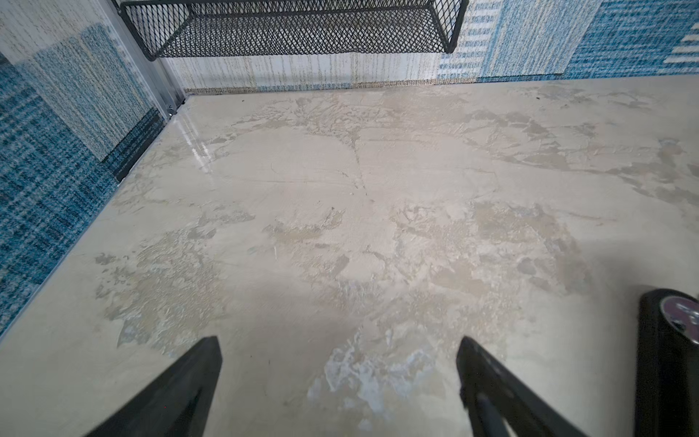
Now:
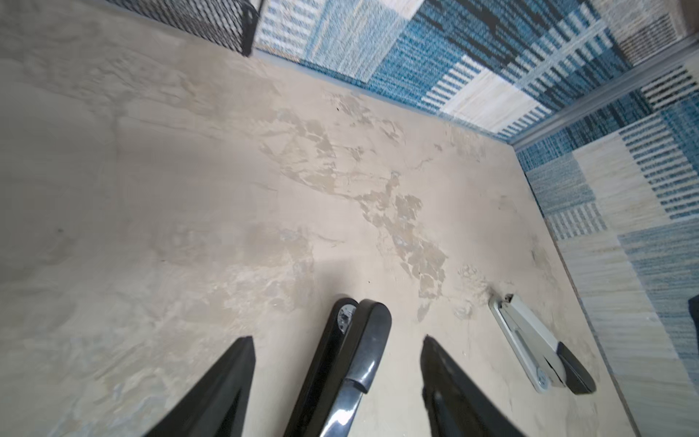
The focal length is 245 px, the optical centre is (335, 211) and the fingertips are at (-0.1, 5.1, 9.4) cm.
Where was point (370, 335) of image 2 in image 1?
out of view
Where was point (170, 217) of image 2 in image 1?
[401, 198]
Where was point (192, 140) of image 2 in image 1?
[405, 145]
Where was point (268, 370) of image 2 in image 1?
[559, 367]
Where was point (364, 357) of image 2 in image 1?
out of view
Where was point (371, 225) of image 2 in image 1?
[658, 201]
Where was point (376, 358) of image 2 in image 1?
out of view
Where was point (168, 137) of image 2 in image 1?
[388, 146]
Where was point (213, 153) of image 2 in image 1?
[424, 151]
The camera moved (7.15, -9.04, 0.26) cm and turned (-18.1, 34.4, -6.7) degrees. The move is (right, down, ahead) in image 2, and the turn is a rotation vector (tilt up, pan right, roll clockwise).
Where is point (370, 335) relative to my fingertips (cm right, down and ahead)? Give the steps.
Same point in image 1: out of view, so can't triangulate
Depth by eye ≈ 20.1 cm
Right of the camera ≈ 2.9 cm
Down from the camera ≈ 9.5 cm
Offset = (right, down, depth) - fingertips = (2.9, 9.5, 20.1) - (-0.1, 5.1, 9.4) = (3.0, 4.4, 10.7) cm
Between the fingers? no
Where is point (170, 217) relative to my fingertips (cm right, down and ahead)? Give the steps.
Same point in image 1: (401, 198)
Lens distortion: small
Without the rotation = (401, 198) rotated by (18.1, -34.4, 6.7) degrees = (254, 112)
Parallax in y = 112 - 217 = -105 px
Pixels from centre = 112 - 211 = -99 px
Depth = (focal length · move down - pixels from centre · move ahead) / parallax = (245 · (-9.04) - (-99) · 0.26) / (-105) = (-2214.8 - (-25.74)) / (-105) = -2189.06 / (-105) = 20.8 cm
Right of the camera = (x - centre x) · depth / focal length = (170 - 335) · 20.8 / 245 = -14.0 cm
Down from the camera = (y - centre y) · depth / focal length = (217 - 211) · 20.8 / 245 = 0.5 cm
Offset = (right, down, depth) - fingertips = (-14.0, 0.5, 20.8) - (-0.1, 5.1, 9.4) = (-13.9, -4.6, 11.4) cm
Between the fingers? no
